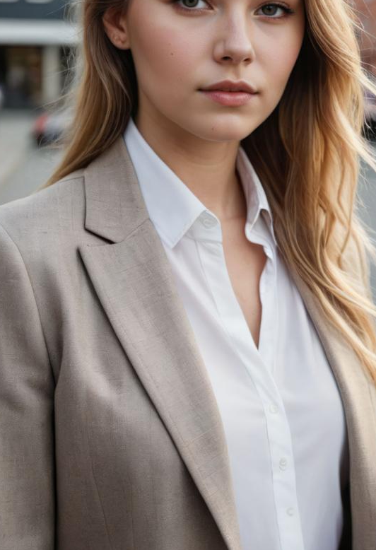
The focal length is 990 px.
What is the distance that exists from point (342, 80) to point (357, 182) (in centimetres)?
26

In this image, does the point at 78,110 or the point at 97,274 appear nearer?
the point at 97,274

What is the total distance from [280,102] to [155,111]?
44 centimetres

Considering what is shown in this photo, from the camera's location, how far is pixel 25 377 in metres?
1.58

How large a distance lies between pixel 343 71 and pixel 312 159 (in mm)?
214

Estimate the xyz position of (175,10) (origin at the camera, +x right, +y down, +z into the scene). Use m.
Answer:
(-0.02, -0.46, 1.70)

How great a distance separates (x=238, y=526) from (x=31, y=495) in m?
0.35

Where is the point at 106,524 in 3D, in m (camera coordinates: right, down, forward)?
(-0.13, 0.40, 1.61)

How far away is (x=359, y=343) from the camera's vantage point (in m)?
1.97

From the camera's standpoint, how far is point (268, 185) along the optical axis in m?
2.21

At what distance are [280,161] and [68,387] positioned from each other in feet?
2.90

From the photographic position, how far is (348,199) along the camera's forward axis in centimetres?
218

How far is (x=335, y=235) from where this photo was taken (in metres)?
2.17

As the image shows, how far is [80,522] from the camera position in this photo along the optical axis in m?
1.62

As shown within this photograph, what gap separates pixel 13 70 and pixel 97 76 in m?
53.5

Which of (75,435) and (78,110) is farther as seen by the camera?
(78,110)

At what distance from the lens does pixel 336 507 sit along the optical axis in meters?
1.89

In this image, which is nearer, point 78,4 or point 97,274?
point 97,274

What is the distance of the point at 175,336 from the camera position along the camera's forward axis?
1.68m

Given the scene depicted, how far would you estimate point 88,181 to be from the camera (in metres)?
1.84

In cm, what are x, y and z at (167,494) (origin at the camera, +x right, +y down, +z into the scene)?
(-3, 35, 159)
